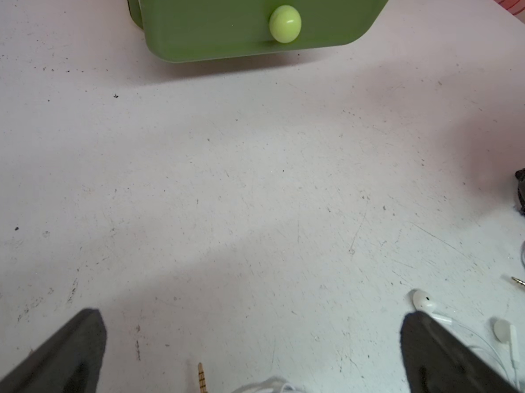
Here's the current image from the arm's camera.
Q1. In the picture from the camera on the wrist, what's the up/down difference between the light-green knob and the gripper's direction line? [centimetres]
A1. 7.4 centimetres up

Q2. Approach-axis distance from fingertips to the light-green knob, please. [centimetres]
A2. 17.0 centimetres

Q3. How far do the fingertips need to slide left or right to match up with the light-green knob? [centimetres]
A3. 1.9 centimetres to the right

